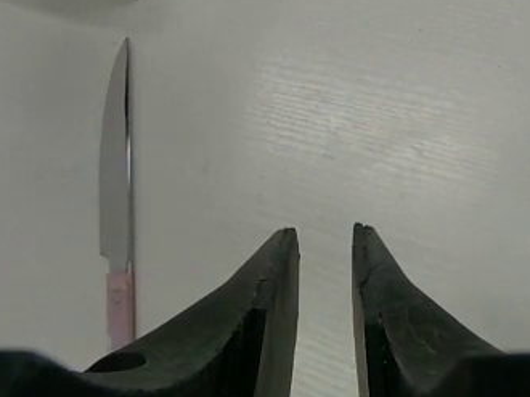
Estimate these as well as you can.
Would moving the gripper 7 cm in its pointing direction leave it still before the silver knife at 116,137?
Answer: Yes.
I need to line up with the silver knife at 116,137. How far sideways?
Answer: Left: 0.11 m.
